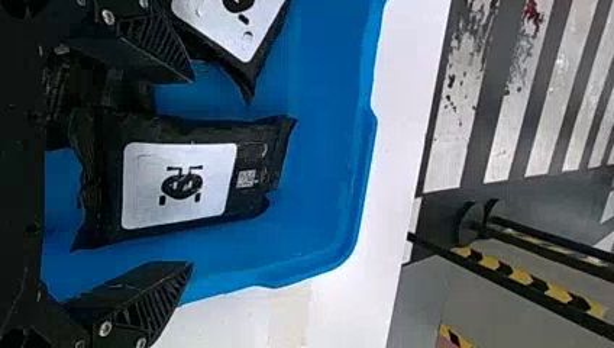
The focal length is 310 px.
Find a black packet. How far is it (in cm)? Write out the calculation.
Pixel: (180, 174)
Edges: (82, 179), (281, 171)
Span in the image = sqrt((281 - 82)**2 + (179 - 171)**2) = 199 px
Real span ~ 12.9 cm
Depth = focal length * real span / span in the image = 310 * 12.9 / 199 = 20.1 cm
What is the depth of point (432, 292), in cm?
212.2
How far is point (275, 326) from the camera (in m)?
0.321
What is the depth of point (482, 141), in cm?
204.9
